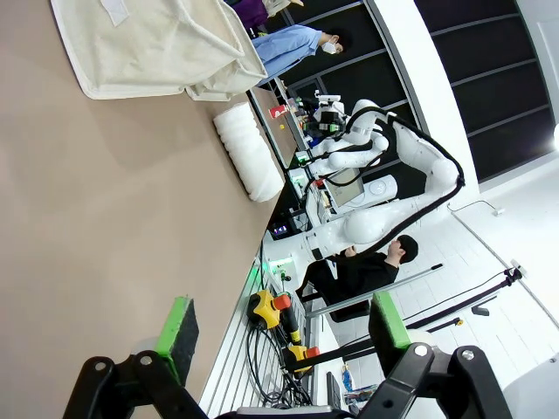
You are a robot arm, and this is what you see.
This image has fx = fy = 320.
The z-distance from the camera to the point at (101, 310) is 0.2 meters.
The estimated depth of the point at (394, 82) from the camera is 3.8 meters.
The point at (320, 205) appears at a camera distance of 2.8 meters.
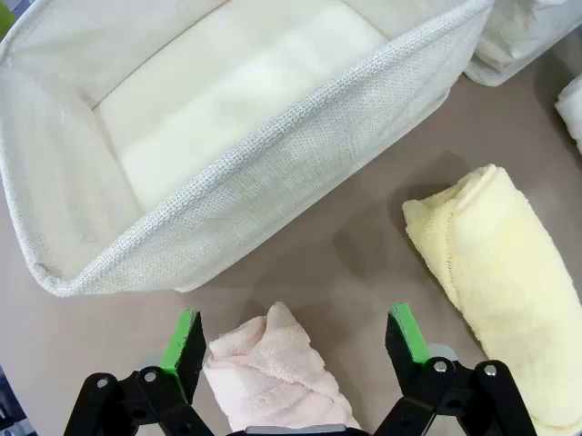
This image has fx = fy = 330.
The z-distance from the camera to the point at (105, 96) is 0.3 meters.
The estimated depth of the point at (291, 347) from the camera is 0.2 meters.
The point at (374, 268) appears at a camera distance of 0.2 meters.
